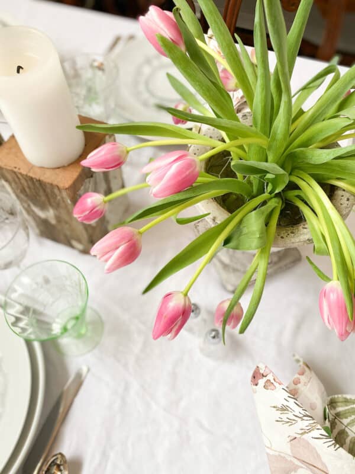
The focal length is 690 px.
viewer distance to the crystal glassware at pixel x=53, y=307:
0.831 m
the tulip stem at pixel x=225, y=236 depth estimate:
0.656 m
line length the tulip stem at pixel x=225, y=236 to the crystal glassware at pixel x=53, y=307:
0.274 m
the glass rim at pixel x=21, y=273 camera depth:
0.811 m
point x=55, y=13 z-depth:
1.086 m
